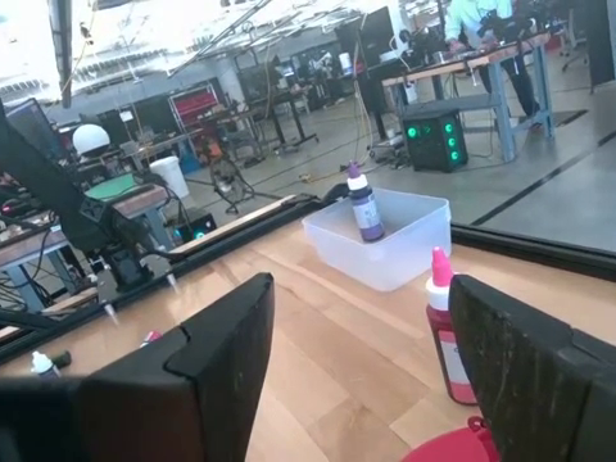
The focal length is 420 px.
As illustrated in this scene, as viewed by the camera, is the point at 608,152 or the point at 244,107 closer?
the point at 608,152

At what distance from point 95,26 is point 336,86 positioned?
8.112 feet

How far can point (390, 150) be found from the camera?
4220 mm

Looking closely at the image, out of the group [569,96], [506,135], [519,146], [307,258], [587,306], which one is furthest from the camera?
[569,96]

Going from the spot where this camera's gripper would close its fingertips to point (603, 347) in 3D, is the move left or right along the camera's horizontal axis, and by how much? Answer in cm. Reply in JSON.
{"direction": "right", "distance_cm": 3.4}

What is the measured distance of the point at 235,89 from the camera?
14.847 ft

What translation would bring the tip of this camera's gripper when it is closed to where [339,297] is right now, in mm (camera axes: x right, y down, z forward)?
(23, 62, 393)

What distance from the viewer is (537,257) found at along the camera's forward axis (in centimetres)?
42.8

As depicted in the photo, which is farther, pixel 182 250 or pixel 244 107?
pixel 244 107

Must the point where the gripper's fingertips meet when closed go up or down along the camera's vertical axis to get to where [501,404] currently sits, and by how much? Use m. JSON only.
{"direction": "down", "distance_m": 0.017}

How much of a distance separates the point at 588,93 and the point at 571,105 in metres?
0.278

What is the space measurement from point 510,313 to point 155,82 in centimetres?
480.1

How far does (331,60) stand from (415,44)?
1.343 meters

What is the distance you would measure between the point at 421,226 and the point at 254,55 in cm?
448.2

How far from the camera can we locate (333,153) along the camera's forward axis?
4.640 metres

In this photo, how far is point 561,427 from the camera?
0.209 ft

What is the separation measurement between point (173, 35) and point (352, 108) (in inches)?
78.91

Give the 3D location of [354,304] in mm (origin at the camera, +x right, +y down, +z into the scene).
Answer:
(54, 84, 474)

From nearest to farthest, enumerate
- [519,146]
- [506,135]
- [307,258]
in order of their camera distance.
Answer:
[307,258] → [506,135] → [519,146]

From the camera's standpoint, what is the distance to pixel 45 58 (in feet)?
12.815

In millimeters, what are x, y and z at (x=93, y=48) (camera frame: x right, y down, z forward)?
(-2097, -1787, 4115)

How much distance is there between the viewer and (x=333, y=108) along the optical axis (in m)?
4.689

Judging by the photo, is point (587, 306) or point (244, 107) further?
point (244, 107)

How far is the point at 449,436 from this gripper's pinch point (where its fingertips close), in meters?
0.197

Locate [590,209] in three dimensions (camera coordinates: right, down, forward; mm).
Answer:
(1576, -118, 2231)

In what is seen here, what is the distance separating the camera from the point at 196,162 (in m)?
4.585

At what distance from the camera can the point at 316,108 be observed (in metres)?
4.686
